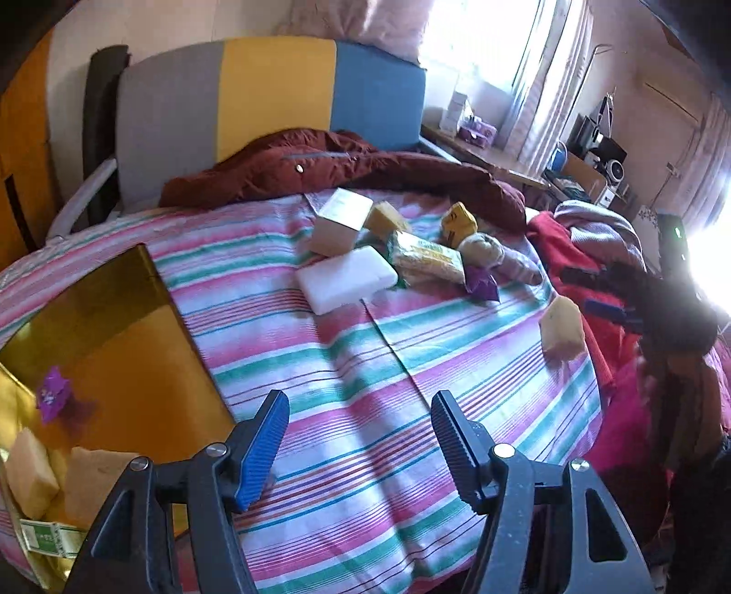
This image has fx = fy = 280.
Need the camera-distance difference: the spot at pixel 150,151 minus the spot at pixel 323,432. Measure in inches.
By about 15.2 inches.

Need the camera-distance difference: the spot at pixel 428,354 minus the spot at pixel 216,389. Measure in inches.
By about 2.7 inches.

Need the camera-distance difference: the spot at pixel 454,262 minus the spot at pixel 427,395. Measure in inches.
By about 3.7 inches.

